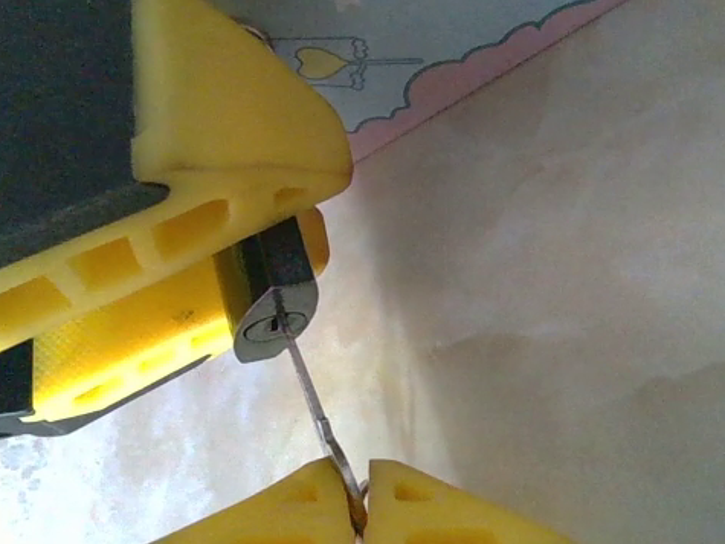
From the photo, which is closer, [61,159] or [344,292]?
[61,159]

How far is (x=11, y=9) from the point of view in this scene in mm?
68

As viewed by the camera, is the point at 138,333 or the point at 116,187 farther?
the point at 138,333

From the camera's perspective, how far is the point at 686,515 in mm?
73

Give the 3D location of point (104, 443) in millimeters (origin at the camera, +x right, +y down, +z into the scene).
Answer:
(-105, 70, 242)

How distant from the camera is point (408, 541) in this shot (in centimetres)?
7.0

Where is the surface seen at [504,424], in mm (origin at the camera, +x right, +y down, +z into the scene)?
(23, 24, 97)

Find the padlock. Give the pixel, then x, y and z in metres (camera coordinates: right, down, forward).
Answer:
(272, 307), at (-0.015, 0.006, 0.099)

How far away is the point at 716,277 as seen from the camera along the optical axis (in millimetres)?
78

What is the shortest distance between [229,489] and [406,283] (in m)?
0.078

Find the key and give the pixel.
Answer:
(309, 388)

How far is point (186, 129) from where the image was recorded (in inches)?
2.84

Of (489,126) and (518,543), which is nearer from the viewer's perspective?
(518,543)

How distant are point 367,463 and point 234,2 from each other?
0.287 ft

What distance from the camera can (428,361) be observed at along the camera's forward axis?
0.114 meters

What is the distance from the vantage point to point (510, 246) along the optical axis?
4.14 inches

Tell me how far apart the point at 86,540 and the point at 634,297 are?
0.754 ft

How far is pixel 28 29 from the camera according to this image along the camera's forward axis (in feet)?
0.224

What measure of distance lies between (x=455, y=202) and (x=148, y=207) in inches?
2.56

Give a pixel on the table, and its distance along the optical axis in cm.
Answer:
(594,278), 9.1 cm
